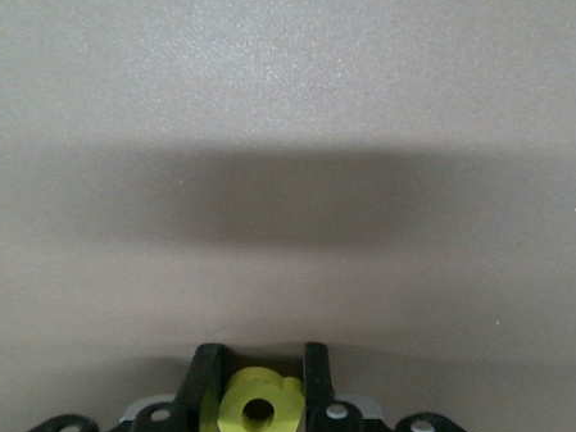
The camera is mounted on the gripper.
pixel <0, 103> depth (from camera)	144 mm
pixel <416, 337> depth	157 mm
pixel <303, 294> distance from lens	155 mm
depth to pixel <144, 209>	150 mm
distance from pixel <144, 209> to pixel <557, 258>	126 mm
spatial distance pixel <303, 294> to pixel <58, 276>	76 mm
